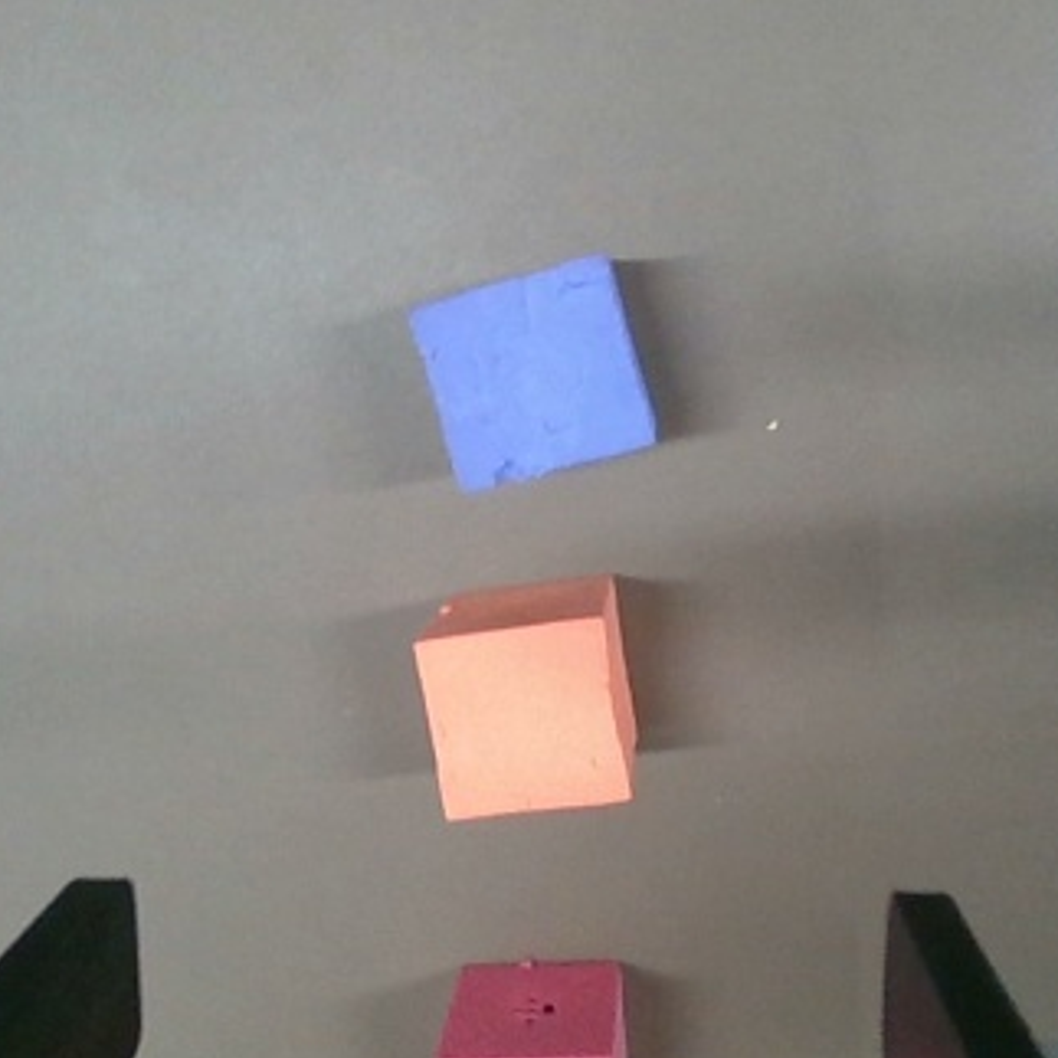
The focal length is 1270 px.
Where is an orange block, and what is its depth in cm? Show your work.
Position in the image: (529, 699)
Edge pixels: (426, 712), (628, 686)
Apparent size = sqrt((628 - 426)^2 + (712 - 686)^2) = 204 px
True size: about 6.3 cm
Depth = focal length * true size / apparent size = 1270 * 6.3 / 204 = 39.2 cm
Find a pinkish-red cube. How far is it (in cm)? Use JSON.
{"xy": [535, 1033], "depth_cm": 43.0}
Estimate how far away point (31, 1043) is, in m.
0.12
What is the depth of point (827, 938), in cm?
46.5
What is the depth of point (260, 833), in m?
0.47
